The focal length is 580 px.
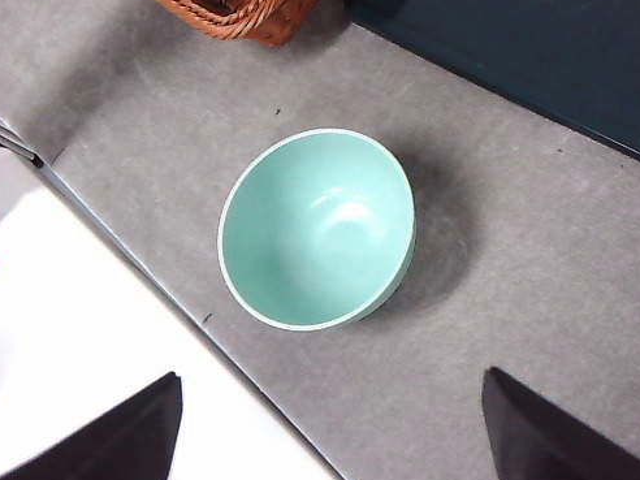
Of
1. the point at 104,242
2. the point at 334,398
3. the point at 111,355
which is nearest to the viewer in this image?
the point at 334,398

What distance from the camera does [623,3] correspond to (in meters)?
0.35

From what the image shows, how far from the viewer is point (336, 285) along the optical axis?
36.5 cm

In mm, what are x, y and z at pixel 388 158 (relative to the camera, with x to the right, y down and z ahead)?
(37, -45, 321)

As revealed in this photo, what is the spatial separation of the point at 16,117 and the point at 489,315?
0.46 m

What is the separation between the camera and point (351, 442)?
0.34 meters

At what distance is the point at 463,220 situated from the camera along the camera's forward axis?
1.155ft

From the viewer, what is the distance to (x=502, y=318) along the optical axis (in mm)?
325

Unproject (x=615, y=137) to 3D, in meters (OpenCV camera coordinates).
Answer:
(0.165, -0.057, 0.326)

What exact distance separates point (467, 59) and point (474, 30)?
21 millimetres

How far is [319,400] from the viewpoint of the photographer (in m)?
0.35

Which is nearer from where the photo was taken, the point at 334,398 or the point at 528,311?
the point at 528,311

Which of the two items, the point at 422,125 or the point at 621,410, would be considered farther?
the point at 422,125

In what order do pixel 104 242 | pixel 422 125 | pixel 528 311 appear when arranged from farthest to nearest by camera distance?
pixel 104 242, pixel 422 125, pixel 528 311

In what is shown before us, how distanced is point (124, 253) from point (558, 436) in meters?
0.41

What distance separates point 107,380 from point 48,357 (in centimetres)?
6.1

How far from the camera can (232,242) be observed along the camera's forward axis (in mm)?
349

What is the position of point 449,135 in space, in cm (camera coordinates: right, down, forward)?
(8.2, -6.6, 37.3)

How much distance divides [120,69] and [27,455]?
317 millimetres

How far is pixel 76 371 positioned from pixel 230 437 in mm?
139

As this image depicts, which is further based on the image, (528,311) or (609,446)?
(528,311)

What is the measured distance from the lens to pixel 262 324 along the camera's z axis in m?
0.39

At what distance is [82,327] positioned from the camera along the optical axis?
0.44 metres
